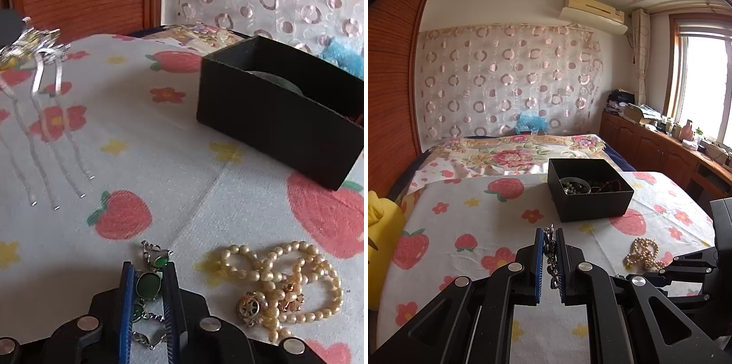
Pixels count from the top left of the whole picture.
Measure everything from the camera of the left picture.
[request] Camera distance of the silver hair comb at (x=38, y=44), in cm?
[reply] 10.8 cm
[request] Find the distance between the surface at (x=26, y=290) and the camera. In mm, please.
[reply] 113 mm
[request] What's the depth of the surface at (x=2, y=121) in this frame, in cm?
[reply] 21.2 cm
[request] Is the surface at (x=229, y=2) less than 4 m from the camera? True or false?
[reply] true
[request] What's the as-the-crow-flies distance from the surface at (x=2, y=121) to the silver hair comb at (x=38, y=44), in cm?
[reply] 14.3 cm
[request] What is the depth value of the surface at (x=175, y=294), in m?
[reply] 0.093 m
